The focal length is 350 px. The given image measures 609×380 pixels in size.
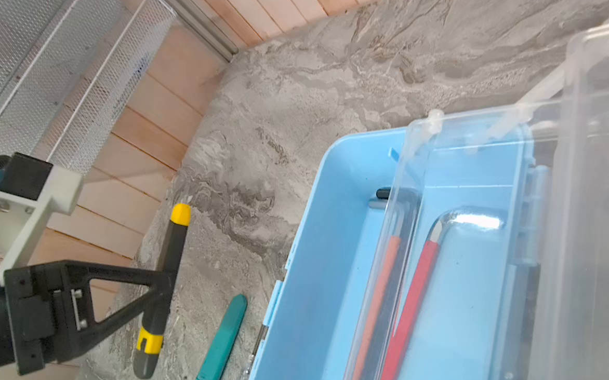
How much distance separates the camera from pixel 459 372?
0.210 metres

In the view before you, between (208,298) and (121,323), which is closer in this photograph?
(121,323)

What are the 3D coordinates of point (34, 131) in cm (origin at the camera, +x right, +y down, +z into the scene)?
(-40.6, -8.0, 57.8)

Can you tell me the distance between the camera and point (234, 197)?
50.4cm

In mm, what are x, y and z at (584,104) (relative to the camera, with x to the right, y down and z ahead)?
(97, -28, 113)

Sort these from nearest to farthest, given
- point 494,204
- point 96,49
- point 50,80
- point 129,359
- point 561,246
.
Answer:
1. point 561,246
2. point 494,204
3. point 129,359
4. point 50,80
5. point 96,49

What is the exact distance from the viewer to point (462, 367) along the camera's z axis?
0.210m

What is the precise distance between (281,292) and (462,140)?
0.512 ft

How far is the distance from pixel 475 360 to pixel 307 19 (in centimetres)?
57.7

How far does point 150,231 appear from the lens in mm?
647

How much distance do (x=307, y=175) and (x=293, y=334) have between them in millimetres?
197

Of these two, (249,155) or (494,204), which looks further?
(249,155)

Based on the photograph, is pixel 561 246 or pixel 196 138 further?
pixel 196 138

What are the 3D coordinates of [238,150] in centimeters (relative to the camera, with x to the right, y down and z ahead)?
(-9.9, -5.5, 55.6)

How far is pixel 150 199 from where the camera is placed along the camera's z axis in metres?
0.734

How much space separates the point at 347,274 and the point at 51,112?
0.550 meters

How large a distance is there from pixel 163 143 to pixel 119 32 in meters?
0.193

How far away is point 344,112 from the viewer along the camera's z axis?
421 millimetres

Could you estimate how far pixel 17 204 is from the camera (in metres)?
0.283

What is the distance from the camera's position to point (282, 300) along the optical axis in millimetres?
252

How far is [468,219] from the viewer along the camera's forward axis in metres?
0.251

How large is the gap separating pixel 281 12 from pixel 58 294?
54.7 cm

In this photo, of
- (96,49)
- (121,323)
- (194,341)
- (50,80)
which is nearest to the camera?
(121,323)
